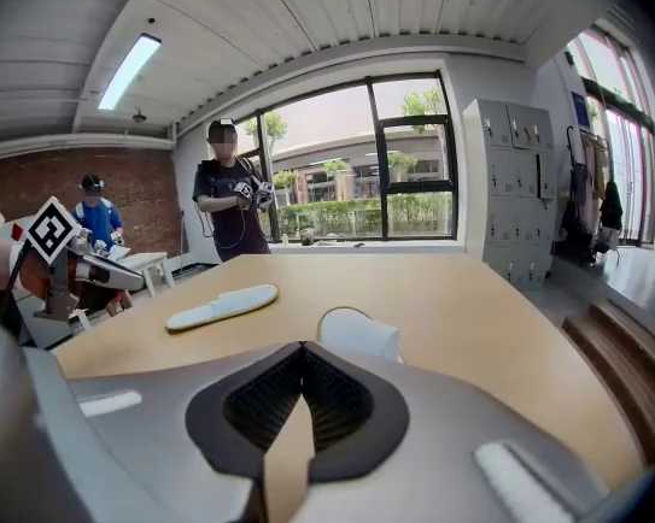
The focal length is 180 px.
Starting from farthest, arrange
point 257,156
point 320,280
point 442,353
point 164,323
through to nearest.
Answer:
point 257,156 → point 320,280 → point 164,323 → point 442,353

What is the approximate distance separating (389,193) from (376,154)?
515mm

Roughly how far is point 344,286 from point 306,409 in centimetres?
30.2

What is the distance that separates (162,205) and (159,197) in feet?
0.531

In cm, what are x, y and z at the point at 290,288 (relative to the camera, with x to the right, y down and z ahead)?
(-9.4, 6.9, 45.3)

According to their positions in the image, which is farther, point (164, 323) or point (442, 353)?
point (164, 323)

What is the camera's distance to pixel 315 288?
1.454ft

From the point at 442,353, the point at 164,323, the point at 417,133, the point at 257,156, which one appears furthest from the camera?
the point at 257,156

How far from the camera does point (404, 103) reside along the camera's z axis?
1732 mm

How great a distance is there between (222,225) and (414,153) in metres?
2.233

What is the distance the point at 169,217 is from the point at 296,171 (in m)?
2.522

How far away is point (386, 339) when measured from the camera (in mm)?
205

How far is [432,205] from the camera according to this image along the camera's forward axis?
2.097 metres

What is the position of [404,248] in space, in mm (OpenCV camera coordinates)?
(880, -140, 2018)

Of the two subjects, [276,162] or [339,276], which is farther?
[276,162]

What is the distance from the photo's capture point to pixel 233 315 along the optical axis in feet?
1.116

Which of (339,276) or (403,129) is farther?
(403,129)

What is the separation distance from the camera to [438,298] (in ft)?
1.138

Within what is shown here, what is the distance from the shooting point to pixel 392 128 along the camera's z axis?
1878mm

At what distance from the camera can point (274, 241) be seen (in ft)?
9.280

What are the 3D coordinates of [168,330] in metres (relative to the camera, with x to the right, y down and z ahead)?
(-0.322, 0.148, 0.280)

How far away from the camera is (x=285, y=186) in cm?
252.1

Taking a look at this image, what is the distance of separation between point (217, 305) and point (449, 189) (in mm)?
2518
